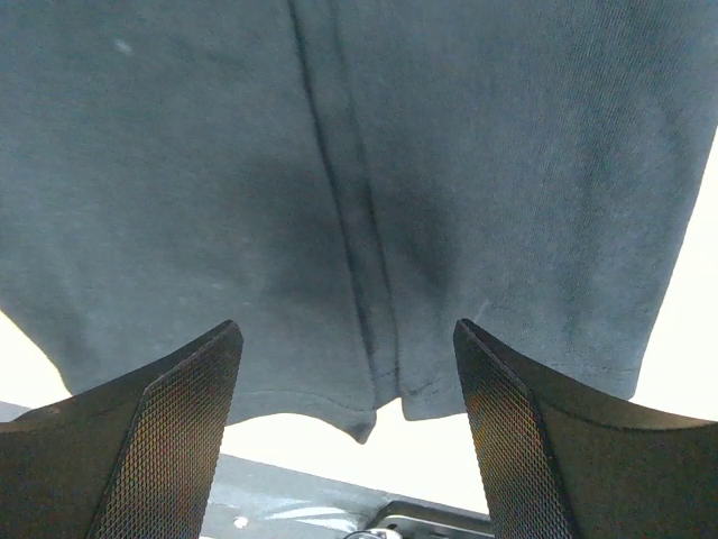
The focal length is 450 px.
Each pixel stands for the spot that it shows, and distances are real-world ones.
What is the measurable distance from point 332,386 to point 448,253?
8.8 centimetres

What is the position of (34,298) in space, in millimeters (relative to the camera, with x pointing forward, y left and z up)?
(174, 130, -10)

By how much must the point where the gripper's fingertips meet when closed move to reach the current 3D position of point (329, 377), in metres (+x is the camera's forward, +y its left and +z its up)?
(0.053, 0.009, -0.029)

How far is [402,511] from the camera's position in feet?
0.985

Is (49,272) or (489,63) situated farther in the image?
(49,272)

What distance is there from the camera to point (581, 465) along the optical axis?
6.4 cm

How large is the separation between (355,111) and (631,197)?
0.304ft

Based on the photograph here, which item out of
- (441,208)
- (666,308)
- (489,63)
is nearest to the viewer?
(489,63)

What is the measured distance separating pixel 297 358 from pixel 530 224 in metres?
0.110

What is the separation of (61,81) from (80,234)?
0.055 m

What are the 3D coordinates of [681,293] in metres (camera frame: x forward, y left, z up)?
(0.168, -0.123, -0.008)

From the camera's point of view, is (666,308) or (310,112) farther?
(666,308)

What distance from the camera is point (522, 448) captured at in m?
0.089

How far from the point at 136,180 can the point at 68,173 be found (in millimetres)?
21

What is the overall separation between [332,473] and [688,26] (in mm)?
261

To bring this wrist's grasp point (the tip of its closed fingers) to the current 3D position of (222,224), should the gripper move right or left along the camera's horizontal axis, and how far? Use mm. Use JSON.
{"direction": "left", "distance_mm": 42}

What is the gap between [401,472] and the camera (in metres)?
0.265

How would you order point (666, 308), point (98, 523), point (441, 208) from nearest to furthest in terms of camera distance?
point (98, 523), point (441, 208), point (666, 308)

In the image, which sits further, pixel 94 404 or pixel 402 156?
pixel 402 156

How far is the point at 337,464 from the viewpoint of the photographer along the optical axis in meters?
0.259

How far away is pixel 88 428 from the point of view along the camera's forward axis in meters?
0.069

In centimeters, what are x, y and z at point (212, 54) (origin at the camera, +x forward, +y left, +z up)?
(11.6, 3.9, 5.7)

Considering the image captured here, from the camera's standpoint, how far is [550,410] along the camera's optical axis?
2.99 inches

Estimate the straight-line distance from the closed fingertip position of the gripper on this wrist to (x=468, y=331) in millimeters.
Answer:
40

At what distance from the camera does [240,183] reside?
5.55 inches

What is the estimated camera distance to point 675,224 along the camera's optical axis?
0.478 ft

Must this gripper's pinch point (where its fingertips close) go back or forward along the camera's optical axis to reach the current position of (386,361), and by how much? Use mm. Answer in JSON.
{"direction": "forward", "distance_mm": 45}
